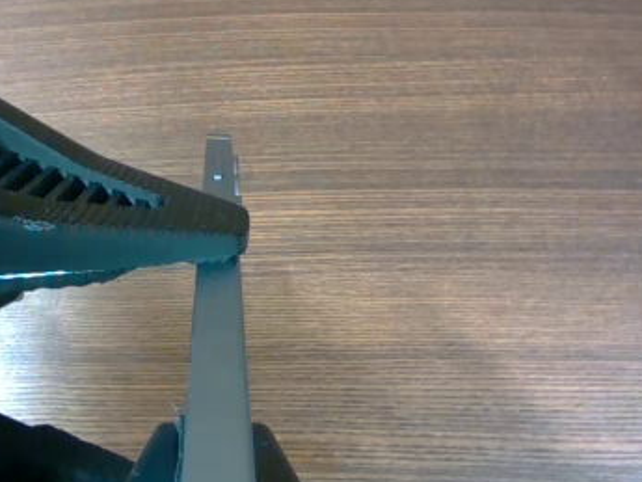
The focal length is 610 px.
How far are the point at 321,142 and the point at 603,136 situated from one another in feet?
0.56

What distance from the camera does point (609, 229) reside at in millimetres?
378

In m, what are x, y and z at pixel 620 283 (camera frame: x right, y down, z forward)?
(0.162, 0.023, 0.366)

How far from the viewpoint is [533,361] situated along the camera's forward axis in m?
0.34

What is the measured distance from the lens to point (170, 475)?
72mm

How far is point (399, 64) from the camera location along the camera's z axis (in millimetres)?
409

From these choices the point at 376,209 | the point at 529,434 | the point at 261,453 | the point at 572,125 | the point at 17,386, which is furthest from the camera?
the point at 572,125

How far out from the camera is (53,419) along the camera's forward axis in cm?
30.5

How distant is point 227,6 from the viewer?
0.42m

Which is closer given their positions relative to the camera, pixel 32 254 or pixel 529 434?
pixel 32 254

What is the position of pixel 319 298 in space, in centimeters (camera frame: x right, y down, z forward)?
(-0.2, 3.2, 34.5)

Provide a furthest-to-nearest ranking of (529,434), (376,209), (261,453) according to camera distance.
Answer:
(376,209), (529,434), (261,453)

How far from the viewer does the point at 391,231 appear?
0.36 metres

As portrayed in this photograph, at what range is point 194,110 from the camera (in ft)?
1.26

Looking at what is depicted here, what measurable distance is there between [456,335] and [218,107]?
200 mm

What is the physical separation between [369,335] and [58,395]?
0.566 feet

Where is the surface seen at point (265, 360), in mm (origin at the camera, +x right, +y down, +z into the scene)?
(-31, 65, 329)

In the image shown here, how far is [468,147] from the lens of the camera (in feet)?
1.28

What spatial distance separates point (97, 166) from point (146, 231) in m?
0.02

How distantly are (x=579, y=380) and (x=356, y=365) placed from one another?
0.12 metres

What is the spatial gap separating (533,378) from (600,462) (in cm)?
4.8

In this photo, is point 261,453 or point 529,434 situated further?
point 529,434

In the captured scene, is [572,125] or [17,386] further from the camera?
[572,125]
